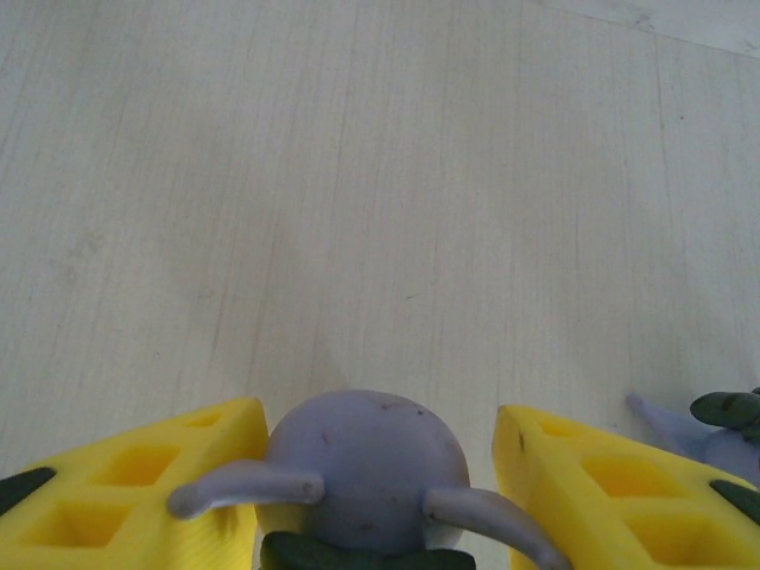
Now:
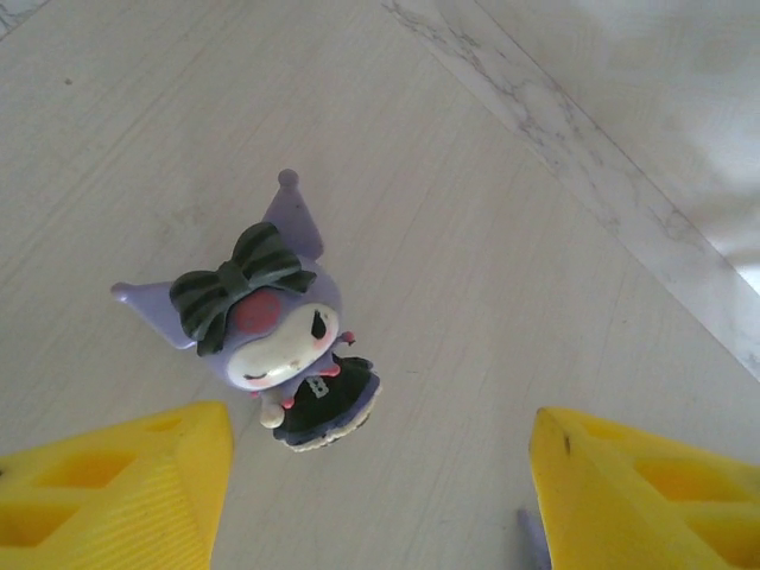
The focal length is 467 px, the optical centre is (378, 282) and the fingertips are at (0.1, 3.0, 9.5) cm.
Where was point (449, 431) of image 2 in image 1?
[491, 342]
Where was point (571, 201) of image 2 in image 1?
[542, 11]
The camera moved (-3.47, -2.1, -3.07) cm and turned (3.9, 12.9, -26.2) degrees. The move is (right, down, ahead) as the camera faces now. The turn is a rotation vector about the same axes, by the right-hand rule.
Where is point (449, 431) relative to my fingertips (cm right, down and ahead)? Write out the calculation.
Same point in image 1: (491, 342)
Lens distortion: small
Without the rotation = (491, 342) rotated by (-3.9, -12.9, 26.2) degrees = (343, 392)
Disparity in x = 343 - 449 = -106 px
Pixels from centre = 343 - 378 = -35 px
Depth = (focal length · move right - pixels from centre · move ahead) / disparity = (467 · (-3.47) - (-35) · (-3.07)) / (-106) = (-1620.49 - 107.45) / (-106) = -1727.94 / (-106) = 16.3 cm
Right of the camera = (x - centre x) · depth / focal length = (449 - 378) · 16.3 / 467 = 2.5 cm
Down from the camera = (y - centre y) · depth / focal length = (431 - 282) · 16.3 / 467 = 5.2 cm
From the fingertips = (right, down, depth) - fingertips = (2.5, 5.2, 16.3) - (0.1, 3.0, 9.5) = (2.4, 2.2, 6.8) cm
Between the fingers? no
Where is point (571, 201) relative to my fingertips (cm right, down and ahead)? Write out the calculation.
Same point in image 1: (542, 11)
Lens distortion: small
Without the rotation = (542, 11) rotated by (-3.9, -12.9, 26.2) degrees = (515, 135)
Disparity in y = 135 - 201 = -66 px
Pixels from centre = 135 - 282 = -147 px
Depth = (focal length · move down - pixels from centre · move ahead) / disparity = (467 · (-2.1) - (-147) · (-3.07)) / (-66) = (-980.7 - 451.29) / (-66) = -1431.99 / (-66) = 21.7 cm
Right of the camera = (x - centre x) · depth / focal length = (571 - 378) · 21.7 / 467 = 9.0 cm
Down from the camera = (y - centre y) · depth / focal length = (201 - 282) · 21.7 / 467 = -3.8 cm
From the fingertips = (right, down, depth) - fingertips = (9.0, -3.8, 21.7) - (0.1, 3.0, 9.5) = (8.9, -6.8, 12.2) cm
Between the fingers? no
